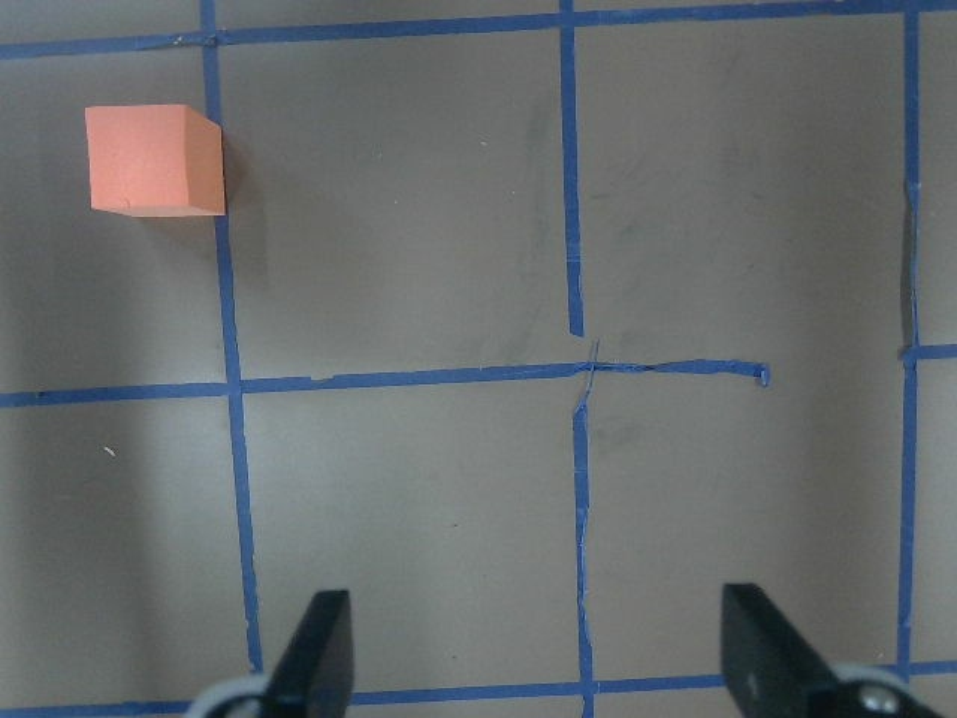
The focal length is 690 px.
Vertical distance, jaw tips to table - 33.6 cm
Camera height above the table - 48.9 cm
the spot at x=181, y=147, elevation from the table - 6.1 cm
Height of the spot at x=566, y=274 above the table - 0.0 cm
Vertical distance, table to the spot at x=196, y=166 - 4.5 cm
